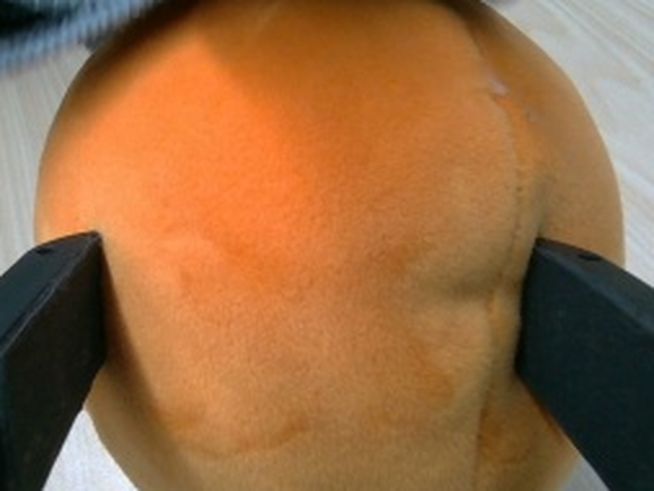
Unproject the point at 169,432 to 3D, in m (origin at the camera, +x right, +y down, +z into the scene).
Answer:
(-0.023, 0.027, 0.080)

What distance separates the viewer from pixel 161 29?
0.098m

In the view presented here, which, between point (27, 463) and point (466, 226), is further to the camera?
point (466, 226)

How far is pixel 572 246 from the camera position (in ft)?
0.291

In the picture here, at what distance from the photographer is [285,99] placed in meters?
0.089

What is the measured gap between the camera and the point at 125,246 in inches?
3.17

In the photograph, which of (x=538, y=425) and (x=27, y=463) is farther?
(x=538, y=425)

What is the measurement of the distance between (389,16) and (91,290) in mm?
67

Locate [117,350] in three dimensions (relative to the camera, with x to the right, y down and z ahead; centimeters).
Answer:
(-3.2, 1.6, 8.3)

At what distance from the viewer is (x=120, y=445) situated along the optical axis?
8.9 cm

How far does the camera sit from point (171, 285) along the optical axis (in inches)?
3.07

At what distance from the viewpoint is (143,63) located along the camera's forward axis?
91 millimetres

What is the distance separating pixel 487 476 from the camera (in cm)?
8.4

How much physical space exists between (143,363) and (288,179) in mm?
35

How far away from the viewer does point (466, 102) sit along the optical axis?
9.3 centimetres

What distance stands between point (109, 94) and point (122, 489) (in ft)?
0.373

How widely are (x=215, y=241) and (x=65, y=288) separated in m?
0.023

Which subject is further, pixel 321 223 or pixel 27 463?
pixel 321 223

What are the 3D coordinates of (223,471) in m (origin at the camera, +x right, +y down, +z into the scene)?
(-0.016, 0.035, 0.088)

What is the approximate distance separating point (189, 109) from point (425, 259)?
0.045 m

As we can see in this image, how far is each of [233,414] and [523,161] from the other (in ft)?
0.196
